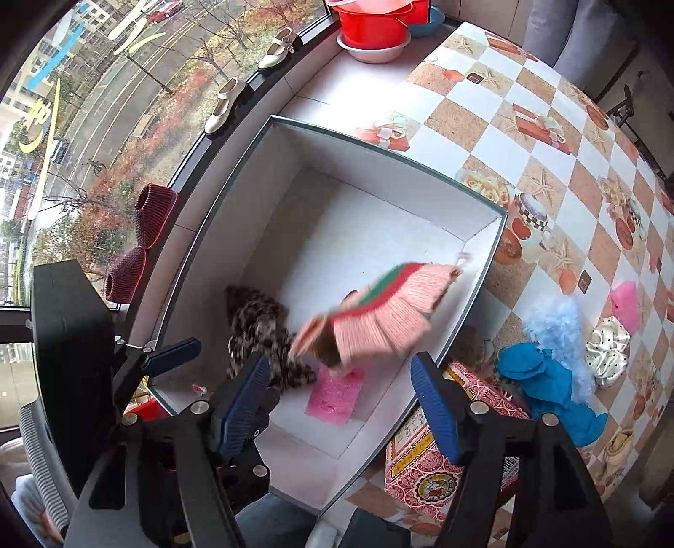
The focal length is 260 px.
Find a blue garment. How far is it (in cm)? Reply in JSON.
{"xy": [548, 384], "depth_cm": 16.8}
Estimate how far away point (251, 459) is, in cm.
10.6
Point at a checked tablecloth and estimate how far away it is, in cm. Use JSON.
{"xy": [485, 105], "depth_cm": 23.7}
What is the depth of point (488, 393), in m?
0.100
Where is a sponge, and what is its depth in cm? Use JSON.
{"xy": [335, 396], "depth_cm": 23.4}
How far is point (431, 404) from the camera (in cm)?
8.6
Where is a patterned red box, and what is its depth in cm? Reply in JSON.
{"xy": [421, 464], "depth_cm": 10.3}
